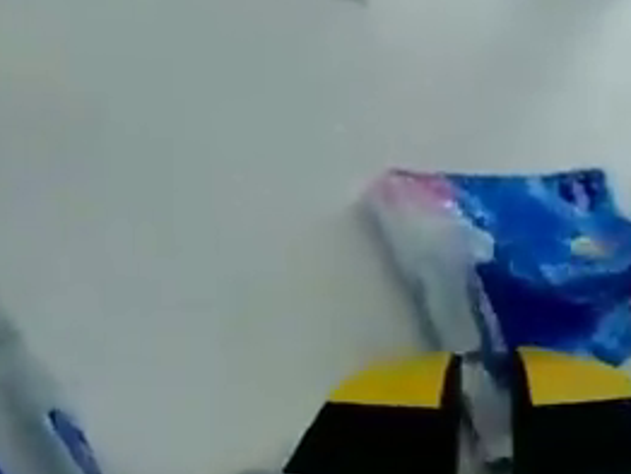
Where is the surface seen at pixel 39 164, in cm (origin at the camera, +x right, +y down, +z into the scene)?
(-8.9, -1.7, 14.5)

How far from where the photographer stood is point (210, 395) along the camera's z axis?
124 mm

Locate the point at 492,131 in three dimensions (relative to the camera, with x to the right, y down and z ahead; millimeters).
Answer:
(90, -54, 246)

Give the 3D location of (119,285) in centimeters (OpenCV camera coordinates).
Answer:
(-5.4, 1.5, 13.4)

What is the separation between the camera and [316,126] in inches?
7.94

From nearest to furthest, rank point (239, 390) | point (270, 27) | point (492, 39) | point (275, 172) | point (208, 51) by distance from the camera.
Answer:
1. point (239, 390)
2. point (275, 172)
3. point (208, 51)
4. point (270, 27)
5. point (492, 39)

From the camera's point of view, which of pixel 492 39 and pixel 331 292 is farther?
pixel 492 39

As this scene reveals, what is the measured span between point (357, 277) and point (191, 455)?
7.8 cm

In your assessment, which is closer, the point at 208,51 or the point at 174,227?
the point at 174,227

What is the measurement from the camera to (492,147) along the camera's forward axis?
0.235 metres

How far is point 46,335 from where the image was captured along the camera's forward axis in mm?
117

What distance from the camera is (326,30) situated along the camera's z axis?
0.828ft

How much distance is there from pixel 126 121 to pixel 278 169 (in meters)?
0.057

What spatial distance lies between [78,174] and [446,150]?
0.508 feet

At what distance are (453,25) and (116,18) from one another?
0.225m

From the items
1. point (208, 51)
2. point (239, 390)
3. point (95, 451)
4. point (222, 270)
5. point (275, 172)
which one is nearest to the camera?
point (95, 451)

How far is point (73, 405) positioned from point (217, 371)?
0.040m

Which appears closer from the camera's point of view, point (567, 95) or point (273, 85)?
point (273, 85)

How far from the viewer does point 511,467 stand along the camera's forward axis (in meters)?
0.131

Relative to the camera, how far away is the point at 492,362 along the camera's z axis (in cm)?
13.2

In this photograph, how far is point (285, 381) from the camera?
0.436 ft

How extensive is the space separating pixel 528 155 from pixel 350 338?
0.153m

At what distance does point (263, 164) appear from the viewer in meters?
0.179
